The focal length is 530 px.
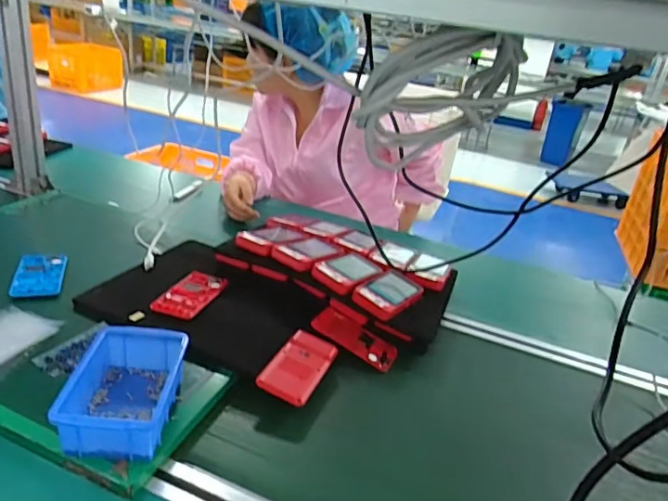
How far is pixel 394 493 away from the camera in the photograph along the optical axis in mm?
569

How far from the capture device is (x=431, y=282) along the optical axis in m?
0.846

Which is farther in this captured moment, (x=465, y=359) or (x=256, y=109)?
(x=256, y=109)

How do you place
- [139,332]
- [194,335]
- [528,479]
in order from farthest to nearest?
[194,335], [139,332], [528,479]

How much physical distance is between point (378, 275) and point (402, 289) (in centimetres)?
4.3

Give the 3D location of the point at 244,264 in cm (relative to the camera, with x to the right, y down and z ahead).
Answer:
(-14.1, 2.3, 82.3)

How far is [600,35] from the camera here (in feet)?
0.948

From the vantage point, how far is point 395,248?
957 millimetres

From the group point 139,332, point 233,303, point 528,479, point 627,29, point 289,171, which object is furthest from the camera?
point 289,171

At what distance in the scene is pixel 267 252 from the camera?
31.23 inches

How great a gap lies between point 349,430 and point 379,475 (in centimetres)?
6.0

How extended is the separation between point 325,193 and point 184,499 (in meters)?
0.933

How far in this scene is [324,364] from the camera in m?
0.664

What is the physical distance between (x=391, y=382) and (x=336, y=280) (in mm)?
158

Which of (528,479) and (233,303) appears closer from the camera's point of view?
(528,479)

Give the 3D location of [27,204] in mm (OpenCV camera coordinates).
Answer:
(-633, -95, 1070)

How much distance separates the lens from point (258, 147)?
137.9 centimetres

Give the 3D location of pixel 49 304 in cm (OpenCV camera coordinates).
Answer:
(-39.4, 7.5, 71.8)

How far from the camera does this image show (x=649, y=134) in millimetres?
2372

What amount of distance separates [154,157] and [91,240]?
1.570 metres

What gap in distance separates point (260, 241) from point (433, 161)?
74.1 cm

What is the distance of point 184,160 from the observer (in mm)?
2688

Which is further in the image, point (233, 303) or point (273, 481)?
point (233, 303)
